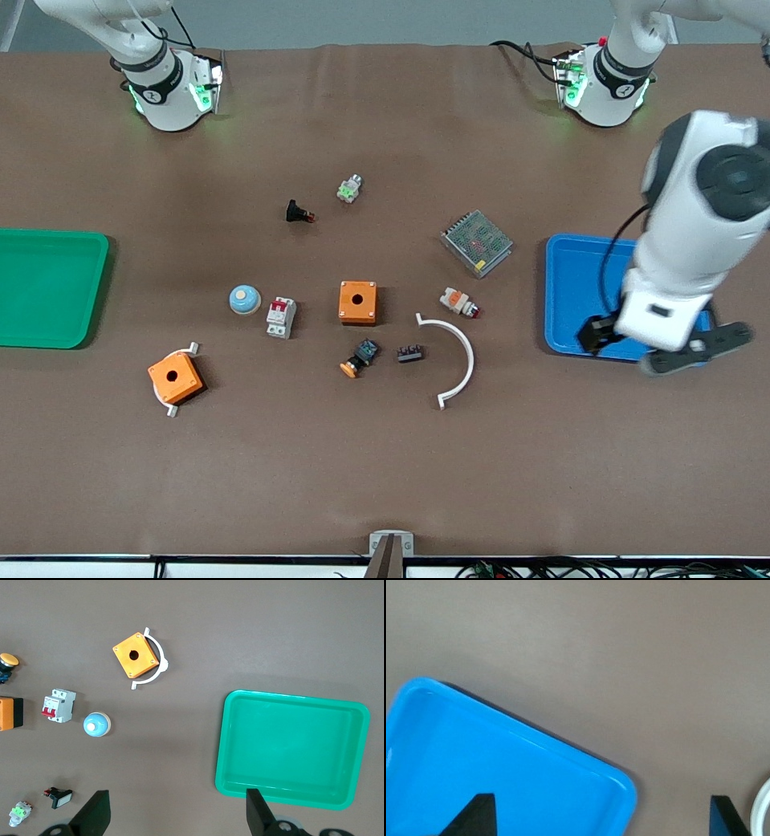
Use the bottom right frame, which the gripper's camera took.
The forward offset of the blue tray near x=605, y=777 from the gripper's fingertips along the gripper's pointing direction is 301 mm.
